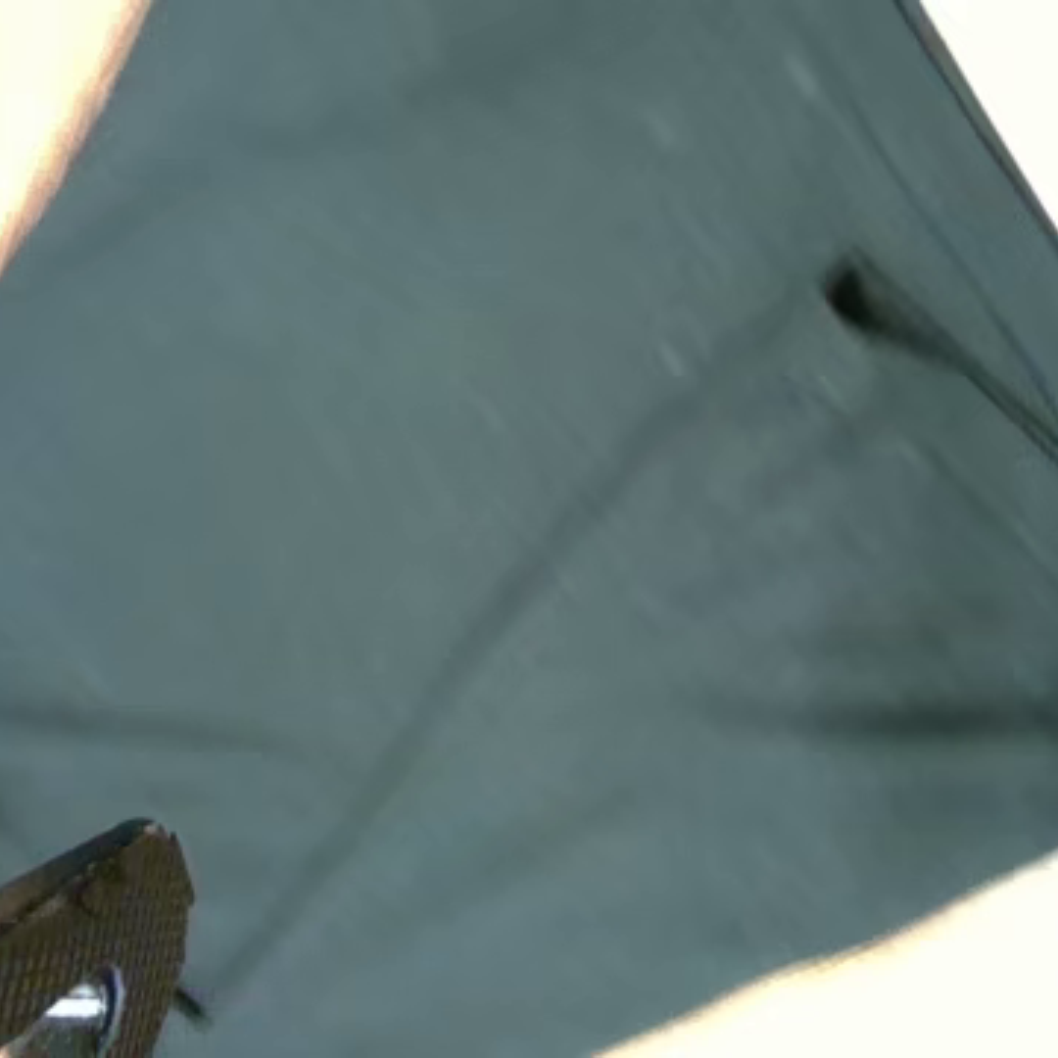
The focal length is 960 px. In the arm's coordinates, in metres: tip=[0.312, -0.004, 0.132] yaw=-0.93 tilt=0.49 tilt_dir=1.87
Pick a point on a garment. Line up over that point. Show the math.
Garment: pixel (536, 518)
Going straight down, the gripper lands at: (914, 529)
Error right in the picture ≈ -0.103 m
Error up in the picture ≈ -0.011 m
Picture right, in the arm's axes = (cos(yaw), sin(yaw)) = (cos(-0.93), sin(-0.93)) = (0.598, -0.802)
Picture up, in the arm's axes = (-sin(yaw), cos(yaw)) = (0.802, 0.598)
Move = error right × picture right + error up × picture up = -0.103 × (0.598, -0.802) + (-0.011) × (0.802, 0.598) = (-0.070, 0.076) m
New position = tip + move = (0.312, -0.004) + (-0.070, 0.076) = (0.242, 0.072) m
Length of the move = √((-0.070)² + 0.076²) = 0.103 m
Already lined up (within 0.02 m)? 0.103 ≥ 0.02, so no
